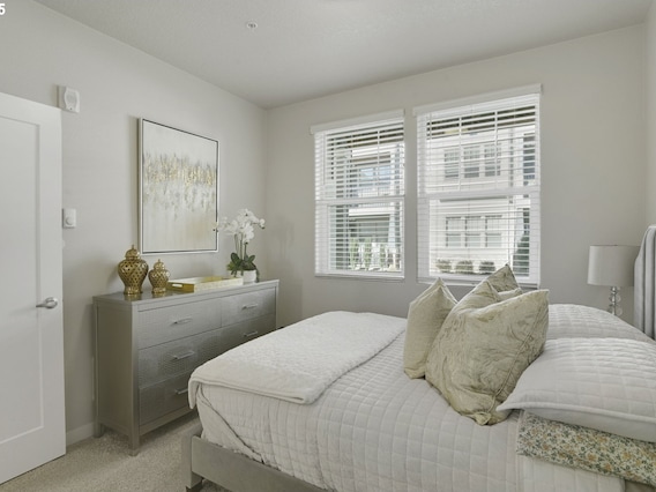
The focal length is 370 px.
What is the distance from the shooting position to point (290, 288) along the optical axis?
13.1 feet

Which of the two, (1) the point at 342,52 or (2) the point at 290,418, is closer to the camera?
(2) the point at 290,418

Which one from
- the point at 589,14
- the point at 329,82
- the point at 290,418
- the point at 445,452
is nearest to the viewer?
the point at 445,452

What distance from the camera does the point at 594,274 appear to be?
7.70 feet

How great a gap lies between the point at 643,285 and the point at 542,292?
42.8 inches

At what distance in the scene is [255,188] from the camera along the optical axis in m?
3.99

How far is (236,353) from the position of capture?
187cm

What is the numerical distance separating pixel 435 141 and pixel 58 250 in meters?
2.95

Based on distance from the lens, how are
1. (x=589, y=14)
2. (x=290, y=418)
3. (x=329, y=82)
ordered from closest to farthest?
1. (x=290, y=418)
2. (x=589, y=14)
3. (x=329, y=82)

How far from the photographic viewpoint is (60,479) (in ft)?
6.48

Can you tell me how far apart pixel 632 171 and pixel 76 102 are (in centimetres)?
379

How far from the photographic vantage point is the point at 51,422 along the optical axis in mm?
2141

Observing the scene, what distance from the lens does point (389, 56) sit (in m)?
2.94

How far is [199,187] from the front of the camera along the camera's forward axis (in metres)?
3.29

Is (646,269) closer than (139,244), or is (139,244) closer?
(646,269)

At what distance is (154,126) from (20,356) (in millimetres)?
1817

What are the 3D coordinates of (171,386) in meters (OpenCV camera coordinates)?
(-1.07, 0.96, 2.50)

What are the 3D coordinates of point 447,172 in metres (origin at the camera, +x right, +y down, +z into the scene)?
(1.04, -0.64, 3.24)

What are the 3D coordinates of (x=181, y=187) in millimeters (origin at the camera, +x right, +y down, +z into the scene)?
(-1251, -498, 3130)

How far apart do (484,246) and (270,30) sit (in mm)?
2329

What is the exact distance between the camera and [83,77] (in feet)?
8.06

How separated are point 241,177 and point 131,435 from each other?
8.05 ft

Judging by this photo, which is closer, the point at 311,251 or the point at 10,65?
the point at 10,65
